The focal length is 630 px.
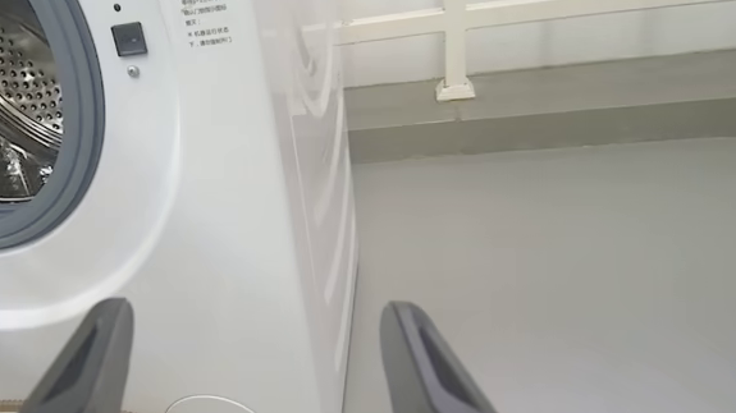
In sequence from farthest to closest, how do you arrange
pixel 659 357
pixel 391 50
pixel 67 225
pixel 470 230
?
pixel 391 50
pixel 470 230
pixel 659 357
pixel 67 225

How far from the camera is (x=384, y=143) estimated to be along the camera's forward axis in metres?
1.29

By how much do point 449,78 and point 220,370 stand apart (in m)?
0.94

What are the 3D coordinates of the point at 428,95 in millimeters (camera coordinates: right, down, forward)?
(115, -228, 1392)

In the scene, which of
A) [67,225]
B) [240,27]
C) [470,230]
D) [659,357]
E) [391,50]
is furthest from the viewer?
[391,50]

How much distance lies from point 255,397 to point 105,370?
50.4cm

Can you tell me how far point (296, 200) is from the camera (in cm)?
48.6

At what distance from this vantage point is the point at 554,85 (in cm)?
137.0

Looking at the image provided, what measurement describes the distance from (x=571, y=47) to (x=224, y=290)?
1.15m

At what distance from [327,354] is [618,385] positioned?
13.80 inches

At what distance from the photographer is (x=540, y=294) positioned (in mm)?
895

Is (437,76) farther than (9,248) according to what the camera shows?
Yes

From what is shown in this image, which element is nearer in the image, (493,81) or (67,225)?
(67,225)

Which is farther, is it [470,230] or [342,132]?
[470,230]

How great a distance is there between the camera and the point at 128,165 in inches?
18.66

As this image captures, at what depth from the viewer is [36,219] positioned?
50.2cm

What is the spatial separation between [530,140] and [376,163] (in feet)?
0.94

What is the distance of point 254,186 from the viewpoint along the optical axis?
456mm

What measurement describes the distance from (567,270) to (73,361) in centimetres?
91.1

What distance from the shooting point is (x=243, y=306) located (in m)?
0.51

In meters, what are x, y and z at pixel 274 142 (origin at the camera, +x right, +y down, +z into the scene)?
(-0.066, -0.045, 0.442)

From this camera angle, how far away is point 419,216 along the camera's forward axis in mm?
1107

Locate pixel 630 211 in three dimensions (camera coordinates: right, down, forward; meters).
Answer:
(0.392, 0.012, 1.068)
